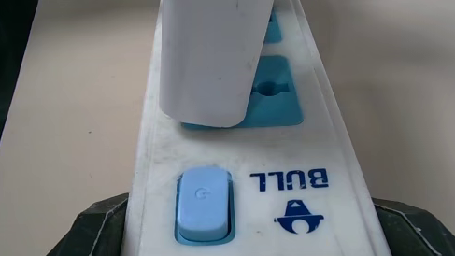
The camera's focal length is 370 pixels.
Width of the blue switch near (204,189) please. Maybe 1.1 cm.
